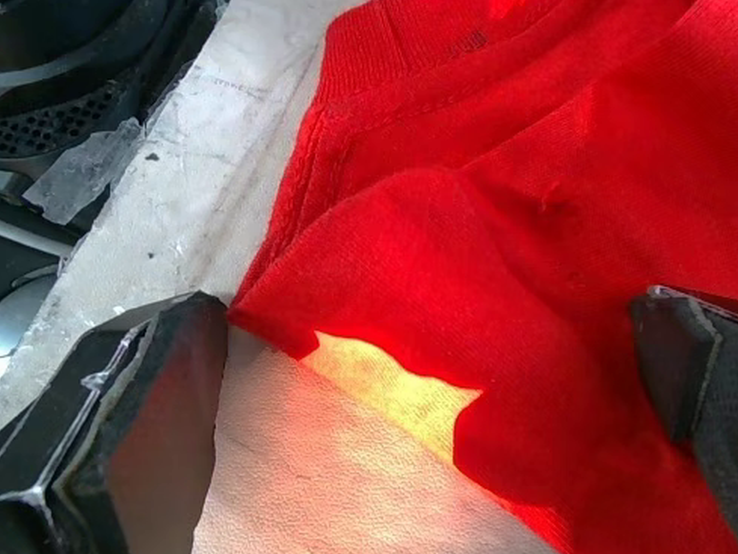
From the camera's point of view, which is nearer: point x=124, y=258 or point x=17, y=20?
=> point x=124, y=258
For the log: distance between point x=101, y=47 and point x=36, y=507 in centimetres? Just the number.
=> 18.6
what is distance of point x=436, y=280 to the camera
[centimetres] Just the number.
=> 9.4
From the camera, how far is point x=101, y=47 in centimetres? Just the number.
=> 20.1
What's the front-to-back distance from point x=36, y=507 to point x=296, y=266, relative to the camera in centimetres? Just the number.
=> 3.3
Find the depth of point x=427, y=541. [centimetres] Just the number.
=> 9.7
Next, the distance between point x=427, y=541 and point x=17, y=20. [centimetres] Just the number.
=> 19.0
